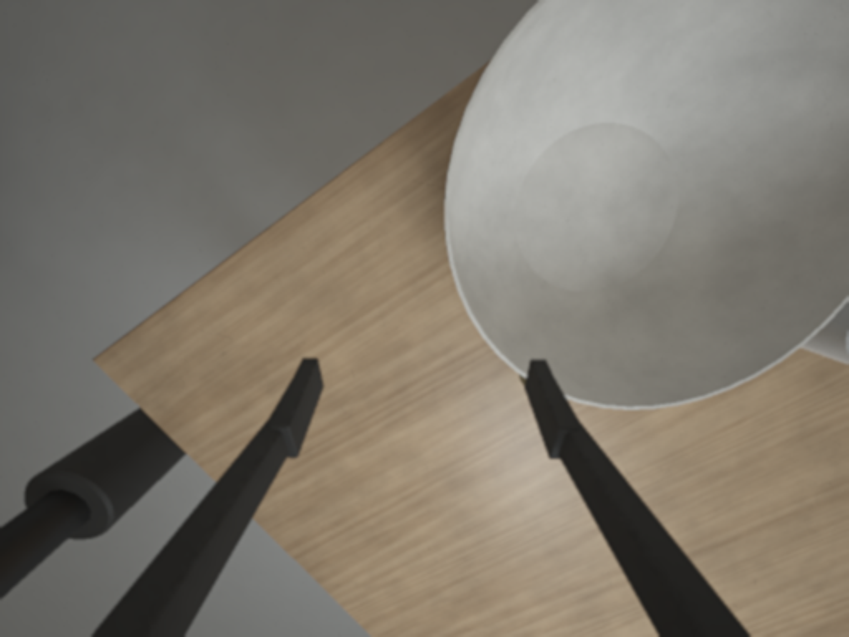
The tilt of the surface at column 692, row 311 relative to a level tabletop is 48°.
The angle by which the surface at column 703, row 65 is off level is 46°.
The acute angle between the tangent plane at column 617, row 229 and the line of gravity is 90°.
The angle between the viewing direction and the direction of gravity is 17°.
